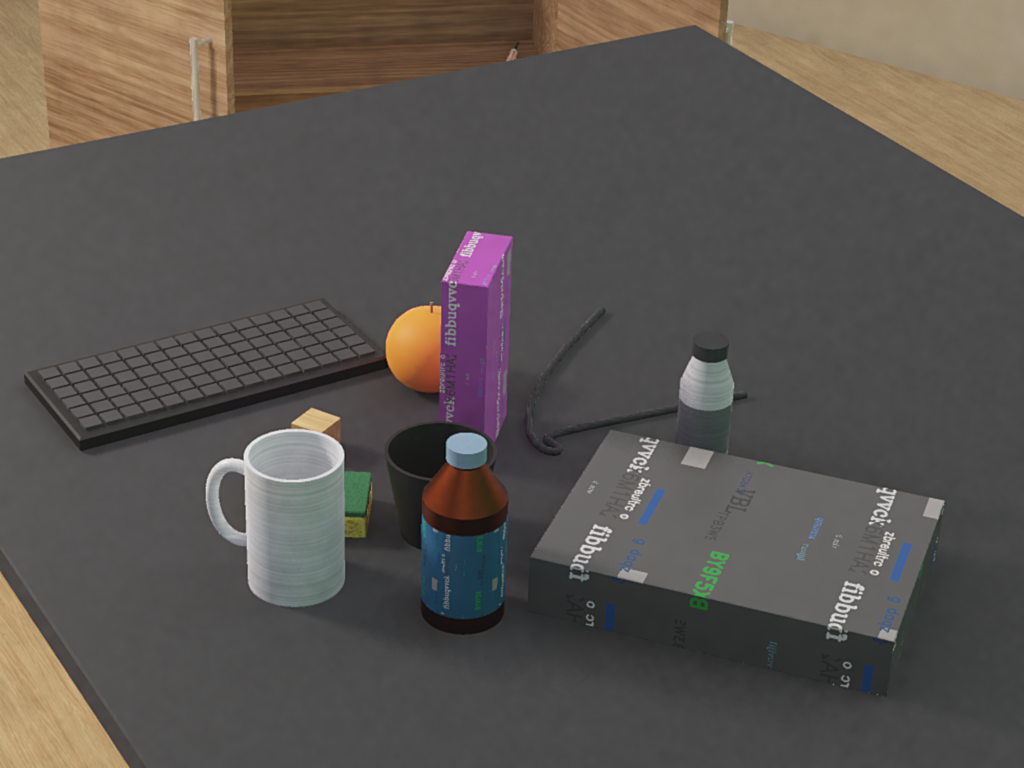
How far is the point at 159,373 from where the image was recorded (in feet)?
6.572

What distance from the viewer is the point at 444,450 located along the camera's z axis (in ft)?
6.009

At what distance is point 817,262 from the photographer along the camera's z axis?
7.433 ft

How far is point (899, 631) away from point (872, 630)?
1.00 inches

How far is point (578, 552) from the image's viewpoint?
5.621 feet

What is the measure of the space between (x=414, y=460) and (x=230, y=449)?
0.189 m

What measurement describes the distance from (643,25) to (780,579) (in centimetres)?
166.1

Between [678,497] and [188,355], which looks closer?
[678,497]

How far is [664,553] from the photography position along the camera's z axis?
1716mm

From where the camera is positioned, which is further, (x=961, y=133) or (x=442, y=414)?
(x=961, y=133)

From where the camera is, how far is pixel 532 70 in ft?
8.794

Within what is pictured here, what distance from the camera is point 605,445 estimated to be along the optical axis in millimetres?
1849

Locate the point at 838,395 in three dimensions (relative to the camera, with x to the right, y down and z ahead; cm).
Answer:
(29.7, 1.0, 203.6)

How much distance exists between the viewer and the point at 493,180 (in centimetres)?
240.9

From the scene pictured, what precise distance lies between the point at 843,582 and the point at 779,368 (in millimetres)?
419

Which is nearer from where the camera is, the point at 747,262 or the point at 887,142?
the point at 747,262

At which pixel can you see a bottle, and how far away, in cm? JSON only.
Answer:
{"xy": [464, 541], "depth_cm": 166.1}

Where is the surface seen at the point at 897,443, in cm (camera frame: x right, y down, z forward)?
(33.9, 5.2, 196.7)
